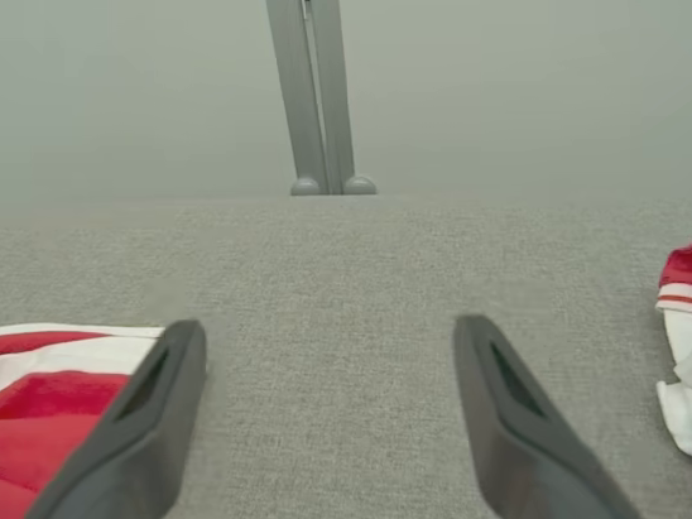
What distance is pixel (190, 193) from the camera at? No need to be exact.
84cm

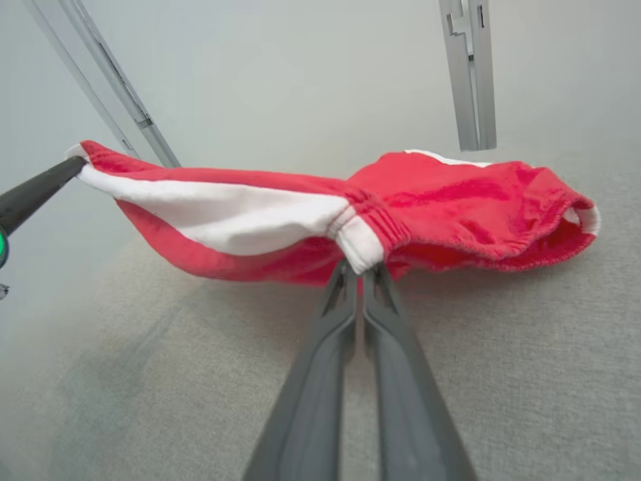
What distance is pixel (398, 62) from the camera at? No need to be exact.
66cm

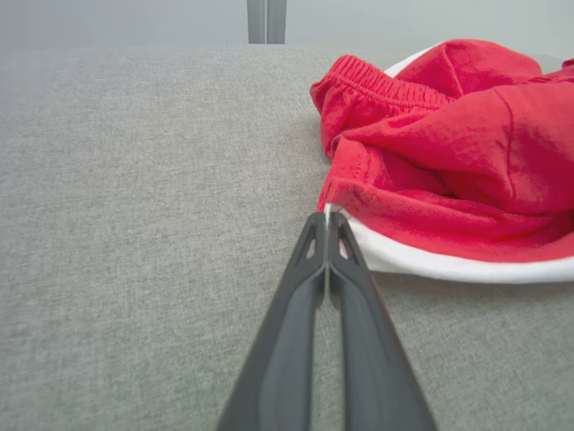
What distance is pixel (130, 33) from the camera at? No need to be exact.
54cm

